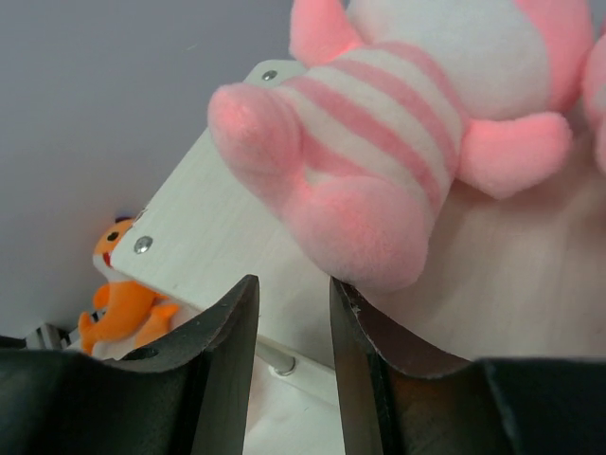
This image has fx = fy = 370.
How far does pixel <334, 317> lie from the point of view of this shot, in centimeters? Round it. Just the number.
12
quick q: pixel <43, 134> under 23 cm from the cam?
No
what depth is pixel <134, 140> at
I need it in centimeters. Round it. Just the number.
58
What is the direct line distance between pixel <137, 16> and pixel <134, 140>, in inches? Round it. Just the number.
7
